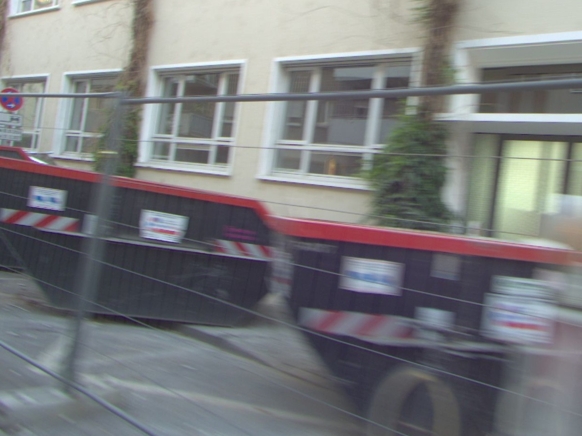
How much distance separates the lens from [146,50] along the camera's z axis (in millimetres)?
11285

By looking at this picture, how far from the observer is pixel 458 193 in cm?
681

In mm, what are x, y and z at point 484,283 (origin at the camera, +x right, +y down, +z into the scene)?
(1357, 445, 3269)

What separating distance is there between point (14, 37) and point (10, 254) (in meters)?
10.1

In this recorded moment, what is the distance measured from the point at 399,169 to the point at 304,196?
2.12 meters

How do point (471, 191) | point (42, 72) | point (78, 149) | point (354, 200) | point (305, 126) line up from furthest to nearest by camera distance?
point (42, 72), point (78, 149), point (305, 126), point (354, 200), point (471, 191)

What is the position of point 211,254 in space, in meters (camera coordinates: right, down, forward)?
(-0.87, 0.39, 5.63)

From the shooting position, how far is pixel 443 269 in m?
3.19

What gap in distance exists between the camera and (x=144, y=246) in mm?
5619

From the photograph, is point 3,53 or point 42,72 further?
point 3,53

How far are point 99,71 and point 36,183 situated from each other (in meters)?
9.57

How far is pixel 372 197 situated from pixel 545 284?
427 centimetres

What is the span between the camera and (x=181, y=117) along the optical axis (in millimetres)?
10974

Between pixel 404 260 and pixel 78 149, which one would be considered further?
pixel 78 149

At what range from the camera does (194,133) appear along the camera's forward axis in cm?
1305

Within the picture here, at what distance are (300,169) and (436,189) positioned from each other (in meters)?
4.43

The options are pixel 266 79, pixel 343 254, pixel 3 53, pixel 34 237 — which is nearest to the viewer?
pixel 343 254

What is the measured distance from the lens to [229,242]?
5711 millimetres

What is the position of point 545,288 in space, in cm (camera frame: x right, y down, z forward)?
(183, 50, 330)

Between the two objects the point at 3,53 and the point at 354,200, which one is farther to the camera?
the point at 3,53

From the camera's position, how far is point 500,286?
323 cm

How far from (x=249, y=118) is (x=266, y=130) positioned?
50 cm

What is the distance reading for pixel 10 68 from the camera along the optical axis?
15.5m
